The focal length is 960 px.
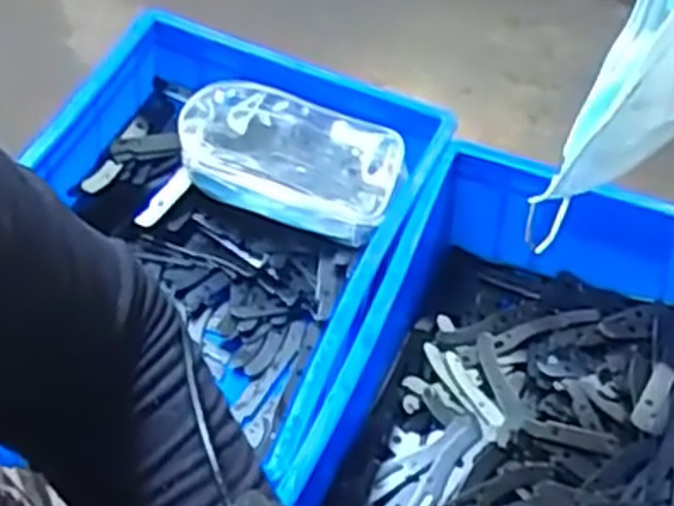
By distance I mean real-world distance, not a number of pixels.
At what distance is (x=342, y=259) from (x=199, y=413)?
44.6 cm

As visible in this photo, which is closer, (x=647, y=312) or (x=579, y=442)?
(x=579, y=442)

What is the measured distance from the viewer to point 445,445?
70.0 centimetres

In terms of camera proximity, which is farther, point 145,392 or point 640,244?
point 640,244

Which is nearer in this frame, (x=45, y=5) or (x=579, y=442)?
(x=579, y=442)

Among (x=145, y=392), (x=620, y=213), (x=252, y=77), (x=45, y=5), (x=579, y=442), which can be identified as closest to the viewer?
(x=145, y=392)

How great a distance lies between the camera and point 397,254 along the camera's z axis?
0.714m

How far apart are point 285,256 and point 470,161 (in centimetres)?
17.9

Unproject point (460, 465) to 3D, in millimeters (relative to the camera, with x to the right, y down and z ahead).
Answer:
(89, 153, 690)

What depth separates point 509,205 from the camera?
833 millimetres

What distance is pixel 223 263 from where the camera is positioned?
0.840 metres

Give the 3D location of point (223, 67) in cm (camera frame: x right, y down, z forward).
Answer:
(-10.2, -16.7, 86.8)

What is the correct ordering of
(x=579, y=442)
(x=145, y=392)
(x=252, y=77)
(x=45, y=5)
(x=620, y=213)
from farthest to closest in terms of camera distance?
(x=45, y=5), (x=252, y=77), (x=620, y=213), (x=579, y=442), (x=145, y=392)

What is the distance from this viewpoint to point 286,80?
2.814 feet

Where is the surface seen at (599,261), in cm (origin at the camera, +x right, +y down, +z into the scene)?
(22.4, 0.7, 82.0)

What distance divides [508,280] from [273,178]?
0.232 m

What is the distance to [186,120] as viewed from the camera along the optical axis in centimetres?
81.7

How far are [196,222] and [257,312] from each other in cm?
10.1

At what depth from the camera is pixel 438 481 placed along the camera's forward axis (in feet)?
2.252

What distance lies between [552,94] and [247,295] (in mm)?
1286

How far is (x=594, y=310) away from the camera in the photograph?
0.813m

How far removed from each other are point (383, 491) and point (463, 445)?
6.8cm

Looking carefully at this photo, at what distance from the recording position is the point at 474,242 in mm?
873
